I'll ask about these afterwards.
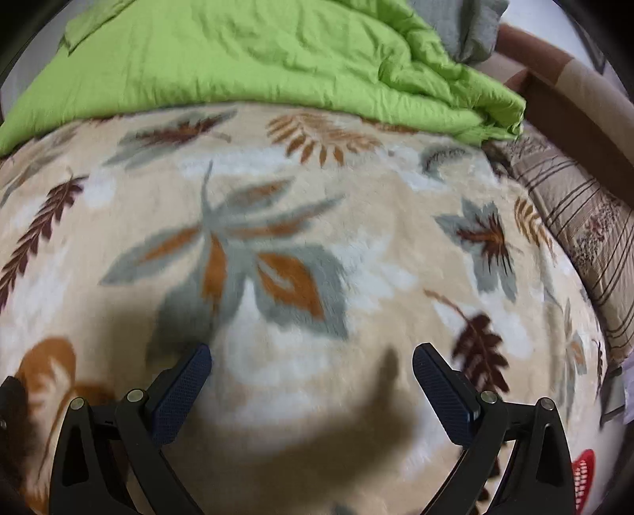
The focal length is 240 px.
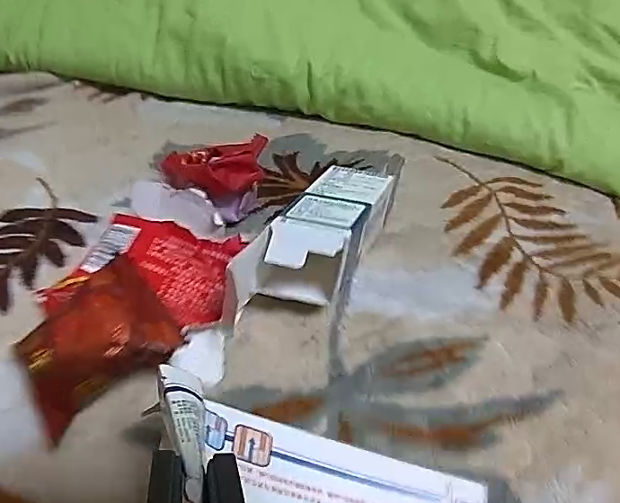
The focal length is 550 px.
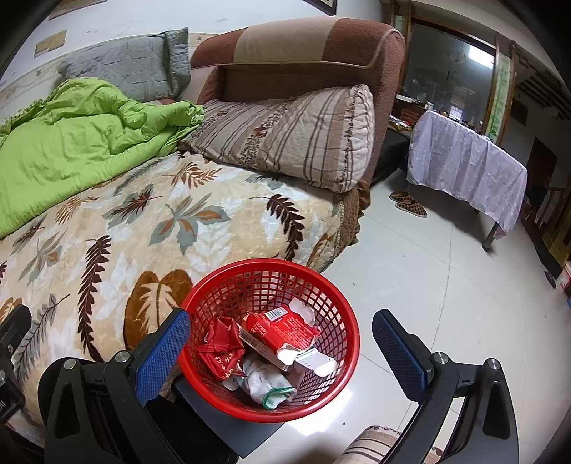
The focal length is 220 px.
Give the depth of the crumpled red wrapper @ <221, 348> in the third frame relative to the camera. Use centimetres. 25.9 centimetres
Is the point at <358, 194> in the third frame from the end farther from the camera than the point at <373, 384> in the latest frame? No
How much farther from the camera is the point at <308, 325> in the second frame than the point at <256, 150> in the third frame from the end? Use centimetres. 3.7 centimetres
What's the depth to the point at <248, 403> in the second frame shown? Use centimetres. 20.9 centimetres
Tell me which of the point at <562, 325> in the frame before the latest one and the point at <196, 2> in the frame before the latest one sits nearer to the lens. The point at <562, 325> in the frame before the latest one
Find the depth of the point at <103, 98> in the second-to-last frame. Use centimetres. 42.0 centimetres
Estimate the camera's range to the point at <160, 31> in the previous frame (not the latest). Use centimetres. 41.6 centimetres
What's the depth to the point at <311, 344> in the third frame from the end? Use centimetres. 11.8 centimetres
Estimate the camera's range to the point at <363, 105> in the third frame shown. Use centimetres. 42.2 centimetres
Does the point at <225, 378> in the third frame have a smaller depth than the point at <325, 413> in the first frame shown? No
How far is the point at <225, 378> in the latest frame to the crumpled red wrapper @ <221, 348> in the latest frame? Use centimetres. 4.2 centimetres
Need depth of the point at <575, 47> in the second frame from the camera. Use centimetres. 44.6 centimetres
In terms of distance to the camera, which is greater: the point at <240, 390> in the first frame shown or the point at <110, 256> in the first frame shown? The point at <110, 256> in the first frame shown
